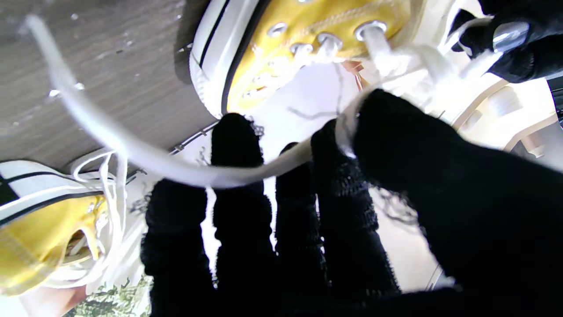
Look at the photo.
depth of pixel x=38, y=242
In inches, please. The depth is 4.9 inches.
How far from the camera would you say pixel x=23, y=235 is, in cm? Around 11.9 centimeters.
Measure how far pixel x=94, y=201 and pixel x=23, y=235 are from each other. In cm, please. I'd say 8.0 centimeters.
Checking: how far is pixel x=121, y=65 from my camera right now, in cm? 12.4 centimeters or so.
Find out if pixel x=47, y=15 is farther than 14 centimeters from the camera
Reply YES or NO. NO.
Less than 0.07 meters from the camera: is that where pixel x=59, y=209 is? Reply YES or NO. NO.
